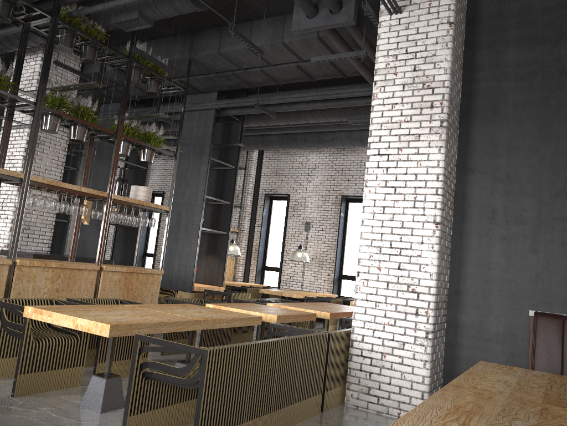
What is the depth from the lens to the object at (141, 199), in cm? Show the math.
Edge pixels: (131, 198), (151, 200)
Actual span parallel to the image plane ≈ 31.4 cm
Span in pixels = sqrt((151 - 131)^2 + (200 - 198)^2) = 20 px
Focal length ≈ 490 px
Distance from the camera = focal length * actual span / span in pixels = 490 * 31.4 / 20 = 769.3 cm
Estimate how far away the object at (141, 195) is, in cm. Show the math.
Edge pixels: (129, 195), (151, 195)
Actual span parallel to the image plane ≈ 34.9 cm
Span in pixels = 151 - 129 = 22 px
Distance from the camera = focal length * actual span / span in pixels = 490 * 34.9 / 22 = 777.3 cm
